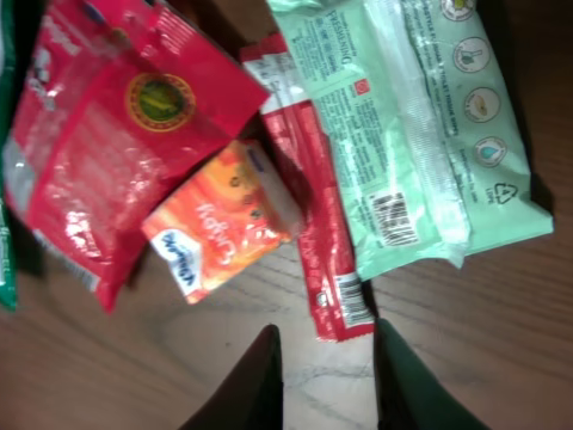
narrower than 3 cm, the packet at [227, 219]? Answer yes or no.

No

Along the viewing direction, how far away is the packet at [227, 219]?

0.172 m

